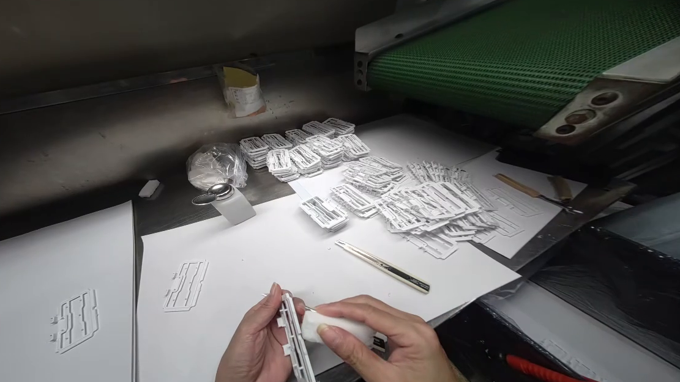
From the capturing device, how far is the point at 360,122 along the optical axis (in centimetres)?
65.4

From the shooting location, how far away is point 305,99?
48.1 cm

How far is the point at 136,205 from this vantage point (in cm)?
34.4

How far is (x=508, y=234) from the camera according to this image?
36.2cm

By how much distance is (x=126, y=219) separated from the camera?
0.984ft

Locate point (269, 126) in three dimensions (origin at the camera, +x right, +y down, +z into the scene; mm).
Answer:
(-182, -219, 475)

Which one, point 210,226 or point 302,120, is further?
point 302,120

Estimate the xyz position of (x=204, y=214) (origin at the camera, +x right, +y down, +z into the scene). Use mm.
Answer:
(-274, 62, 339)

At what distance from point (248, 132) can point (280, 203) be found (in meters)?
0.261

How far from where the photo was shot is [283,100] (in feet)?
1.458

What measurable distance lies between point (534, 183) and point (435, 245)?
0.950 ft

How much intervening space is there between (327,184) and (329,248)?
18.7cm

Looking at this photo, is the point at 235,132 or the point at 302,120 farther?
the point at 302,120

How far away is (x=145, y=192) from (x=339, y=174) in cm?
44.9

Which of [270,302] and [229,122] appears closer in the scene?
[270,302]

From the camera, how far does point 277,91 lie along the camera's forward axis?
422 millimetres

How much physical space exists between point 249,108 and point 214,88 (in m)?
0.076

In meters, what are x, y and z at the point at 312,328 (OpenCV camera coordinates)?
(-0.022, 0.146, 0.144)

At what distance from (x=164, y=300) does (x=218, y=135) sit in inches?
16.74

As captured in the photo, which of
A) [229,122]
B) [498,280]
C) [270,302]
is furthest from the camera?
[229,122]

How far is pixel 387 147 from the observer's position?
2.197 ft

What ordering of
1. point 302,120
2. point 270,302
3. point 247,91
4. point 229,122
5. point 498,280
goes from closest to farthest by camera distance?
point 270,302, point 498,280, point 247,91, point 229,122, point 302,120

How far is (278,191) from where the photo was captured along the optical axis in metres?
0.405
